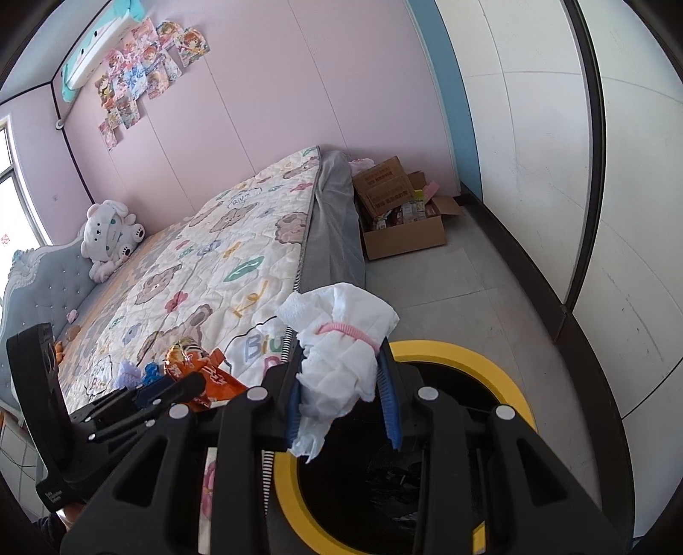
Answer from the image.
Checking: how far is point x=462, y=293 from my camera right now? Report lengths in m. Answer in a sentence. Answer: I'd say 1.03 m.
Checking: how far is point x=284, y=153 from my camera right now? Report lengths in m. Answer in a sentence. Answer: I'd say 1.45 m.
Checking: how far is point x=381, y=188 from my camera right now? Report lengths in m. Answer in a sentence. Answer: I'd say 1.30 m.
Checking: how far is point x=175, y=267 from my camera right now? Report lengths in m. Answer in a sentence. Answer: I'd say 0.79 m.
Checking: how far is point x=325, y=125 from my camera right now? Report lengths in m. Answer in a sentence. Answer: I'd say 1.33 m.
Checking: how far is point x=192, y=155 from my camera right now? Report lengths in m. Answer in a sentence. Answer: I'd say 1.43 m.
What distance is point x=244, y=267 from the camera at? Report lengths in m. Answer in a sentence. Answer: Point x=244, y=267 sits about 0.55 m away.
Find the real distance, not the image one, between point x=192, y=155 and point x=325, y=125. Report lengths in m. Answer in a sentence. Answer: The distance is about 0.94 m.
